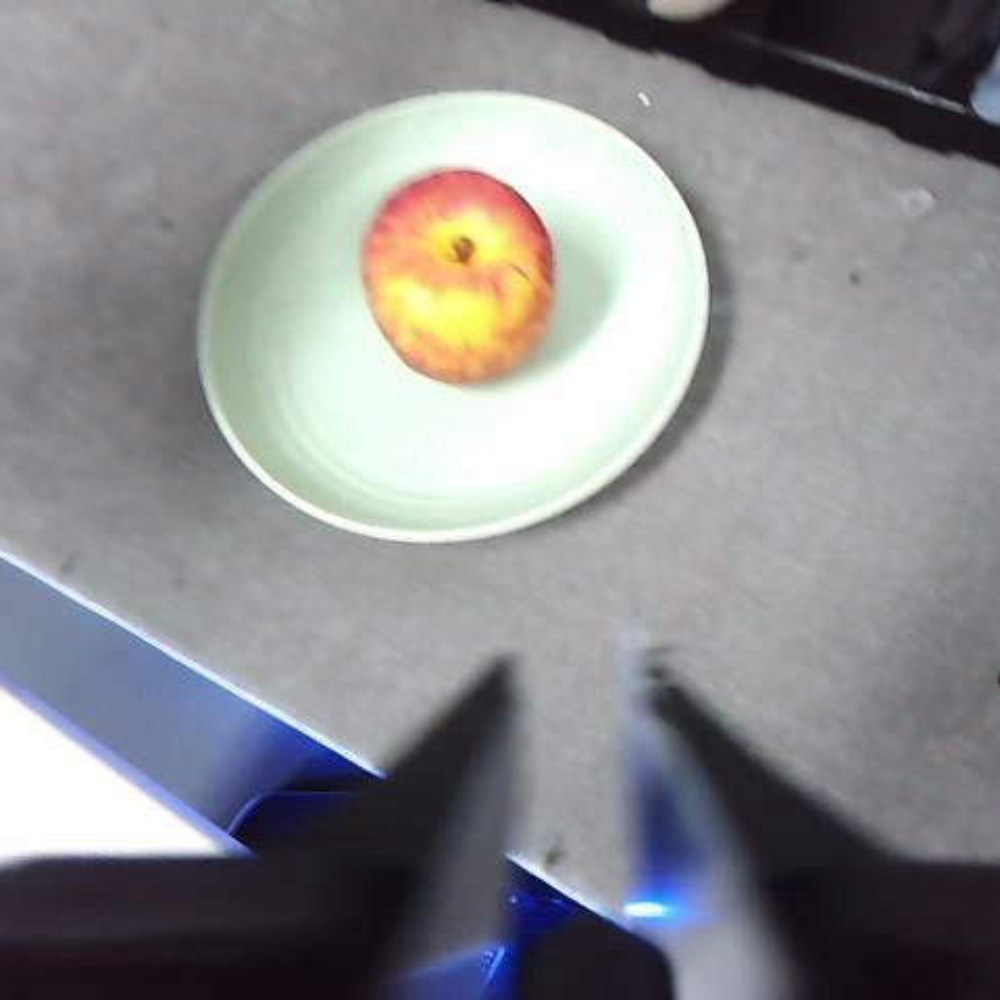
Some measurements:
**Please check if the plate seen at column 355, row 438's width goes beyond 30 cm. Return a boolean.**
false

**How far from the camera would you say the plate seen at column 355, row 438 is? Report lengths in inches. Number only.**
14.7

